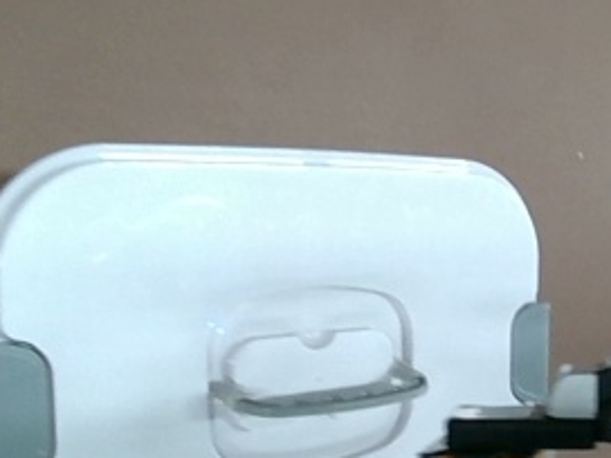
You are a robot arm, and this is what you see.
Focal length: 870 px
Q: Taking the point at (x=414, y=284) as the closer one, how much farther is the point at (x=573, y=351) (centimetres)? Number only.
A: 26.6
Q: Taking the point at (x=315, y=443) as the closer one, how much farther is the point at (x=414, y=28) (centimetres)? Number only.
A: 21.1
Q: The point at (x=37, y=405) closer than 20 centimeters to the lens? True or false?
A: False.
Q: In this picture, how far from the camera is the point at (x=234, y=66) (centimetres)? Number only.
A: 60.9
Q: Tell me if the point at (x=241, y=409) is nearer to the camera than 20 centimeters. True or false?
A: False.
